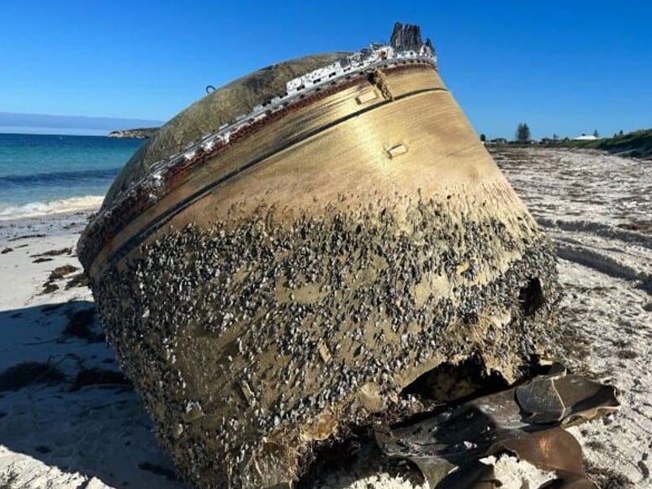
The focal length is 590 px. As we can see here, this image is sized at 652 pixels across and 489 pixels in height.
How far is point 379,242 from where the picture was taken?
8.79 feet

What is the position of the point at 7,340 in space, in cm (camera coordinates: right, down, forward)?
(-345, 104, 644)

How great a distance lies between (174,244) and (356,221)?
0.85 metres

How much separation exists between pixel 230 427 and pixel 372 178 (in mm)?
1303

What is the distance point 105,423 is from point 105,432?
5.7 inches

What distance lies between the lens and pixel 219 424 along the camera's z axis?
8.80ft

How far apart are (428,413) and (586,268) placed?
234 inches

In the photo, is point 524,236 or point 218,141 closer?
point 218,141

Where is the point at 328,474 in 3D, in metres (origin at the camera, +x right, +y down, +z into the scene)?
(0.01, 1.12, 2.86)

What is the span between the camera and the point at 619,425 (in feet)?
12.7

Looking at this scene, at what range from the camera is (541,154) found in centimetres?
3685

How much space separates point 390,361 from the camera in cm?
261

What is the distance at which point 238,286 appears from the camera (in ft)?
8.73

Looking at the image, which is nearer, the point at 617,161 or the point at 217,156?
the point at 217,156

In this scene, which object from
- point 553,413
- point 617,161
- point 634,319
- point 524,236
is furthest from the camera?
point 617,161

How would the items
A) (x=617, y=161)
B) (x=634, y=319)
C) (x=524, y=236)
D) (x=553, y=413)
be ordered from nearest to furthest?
(x=553, y=413) < (x=524, y=236) < (x=634, y=319) < (x=617, y=161)

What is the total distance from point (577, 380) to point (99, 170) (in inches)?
1647

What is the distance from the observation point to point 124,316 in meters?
2.99

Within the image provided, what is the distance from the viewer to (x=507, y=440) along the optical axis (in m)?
2.38

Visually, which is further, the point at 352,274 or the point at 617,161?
the point at 617,161

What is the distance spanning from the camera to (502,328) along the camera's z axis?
9.62 feet

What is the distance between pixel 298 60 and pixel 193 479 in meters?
2.17

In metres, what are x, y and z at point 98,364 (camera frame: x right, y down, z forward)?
(-2.15, 1.13, 5.59)
